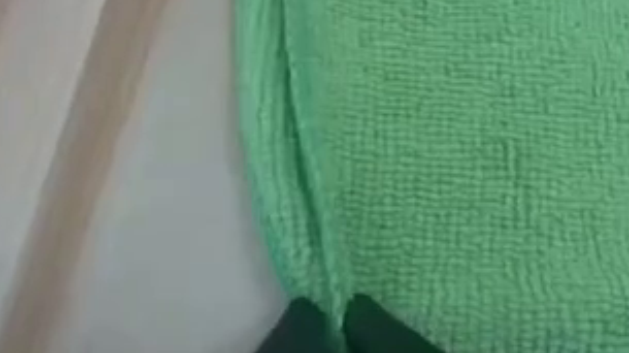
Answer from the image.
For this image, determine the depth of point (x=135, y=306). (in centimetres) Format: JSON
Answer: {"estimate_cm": 10.6}
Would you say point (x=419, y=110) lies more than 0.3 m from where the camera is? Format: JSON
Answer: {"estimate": false}
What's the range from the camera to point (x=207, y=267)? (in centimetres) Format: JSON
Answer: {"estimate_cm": 11.0}
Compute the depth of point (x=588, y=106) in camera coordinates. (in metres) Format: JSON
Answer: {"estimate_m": 0.130}
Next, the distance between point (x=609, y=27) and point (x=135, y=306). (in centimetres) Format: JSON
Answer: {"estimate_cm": 10.5}
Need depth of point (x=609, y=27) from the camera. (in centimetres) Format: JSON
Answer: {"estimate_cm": 13.7}
